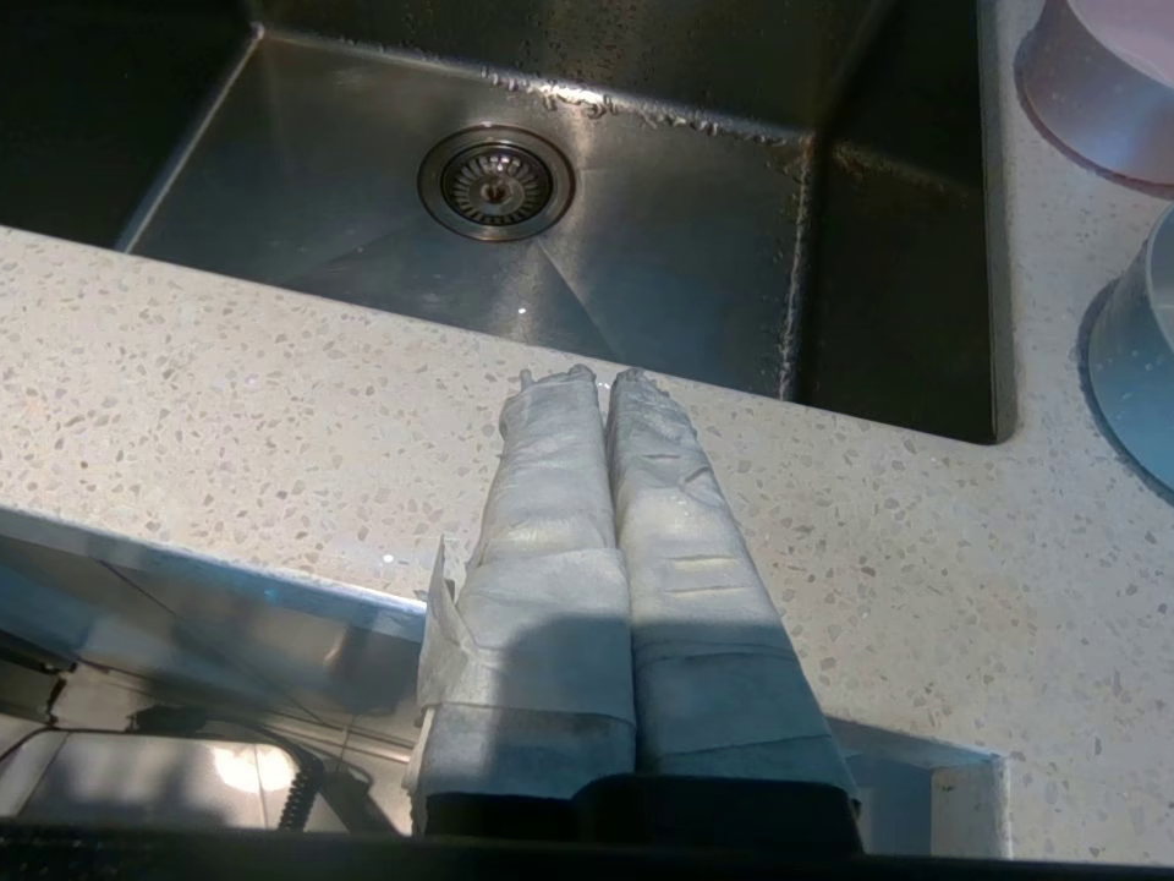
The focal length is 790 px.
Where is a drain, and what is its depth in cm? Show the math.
Pixel: (494, 173)
Endpoints: (420, 183), (572, 183)
Apparent span = 572 - 420 = 152 px
Actual span: about 11.6 cm
Depth = focal length * actual span / apparent span = 790 * 11.6 / 152 = 60.3 cm
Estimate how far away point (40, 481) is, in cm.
24.0
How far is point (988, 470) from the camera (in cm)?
25.2
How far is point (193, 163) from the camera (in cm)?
59.7
